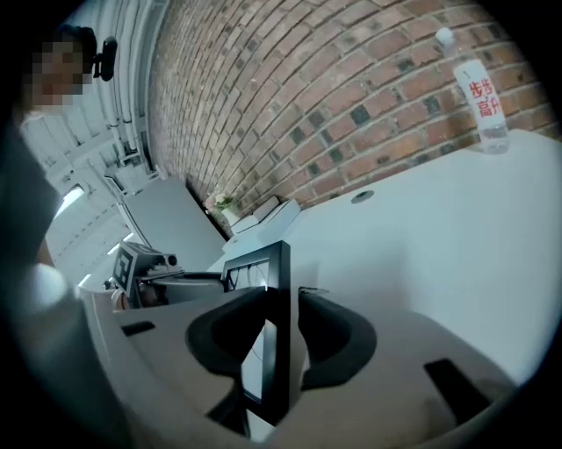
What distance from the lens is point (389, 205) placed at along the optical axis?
0.197 m

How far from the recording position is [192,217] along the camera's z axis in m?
0.957

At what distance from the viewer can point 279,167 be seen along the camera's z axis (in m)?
0.470

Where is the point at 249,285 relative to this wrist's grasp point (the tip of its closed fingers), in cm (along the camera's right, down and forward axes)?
(-2.5, 1.3, 1.9)

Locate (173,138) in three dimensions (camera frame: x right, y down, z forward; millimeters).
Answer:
(-867, -671, 778)

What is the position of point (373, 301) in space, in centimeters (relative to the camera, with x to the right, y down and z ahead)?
(8.9, 7.7, 10.0)

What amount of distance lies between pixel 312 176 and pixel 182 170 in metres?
1.201

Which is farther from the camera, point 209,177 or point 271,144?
point 209,177

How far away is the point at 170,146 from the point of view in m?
0.883

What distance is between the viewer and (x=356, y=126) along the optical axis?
0.876ft

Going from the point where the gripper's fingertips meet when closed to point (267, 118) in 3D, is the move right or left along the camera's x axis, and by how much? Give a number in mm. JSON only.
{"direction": "left", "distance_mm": 40}

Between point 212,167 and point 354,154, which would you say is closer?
point 354,154

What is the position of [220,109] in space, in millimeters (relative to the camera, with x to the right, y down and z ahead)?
(-260, -483, 436)

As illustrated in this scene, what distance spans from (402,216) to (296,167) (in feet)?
1.169

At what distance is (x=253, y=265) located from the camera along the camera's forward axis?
13.2 centimetres

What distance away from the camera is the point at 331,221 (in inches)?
11.59

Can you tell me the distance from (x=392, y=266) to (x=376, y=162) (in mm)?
301

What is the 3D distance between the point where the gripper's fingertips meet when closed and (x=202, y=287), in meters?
0.092

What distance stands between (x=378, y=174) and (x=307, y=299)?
1.241 ft

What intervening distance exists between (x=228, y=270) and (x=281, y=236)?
0.271 meters

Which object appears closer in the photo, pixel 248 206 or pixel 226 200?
pixel 226 200

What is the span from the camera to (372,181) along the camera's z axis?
0.322 metres

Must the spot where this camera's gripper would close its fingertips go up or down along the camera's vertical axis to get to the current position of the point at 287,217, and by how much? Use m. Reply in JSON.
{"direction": "up", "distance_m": 0.065}

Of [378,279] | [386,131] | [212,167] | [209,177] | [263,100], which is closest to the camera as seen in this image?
[378,279]

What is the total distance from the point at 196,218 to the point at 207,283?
104.0cm

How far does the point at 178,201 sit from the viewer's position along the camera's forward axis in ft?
2.962

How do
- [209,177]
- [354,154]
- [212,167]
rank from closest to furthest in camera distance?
1. [354,154]
2. [212,167]
3. [209,177]
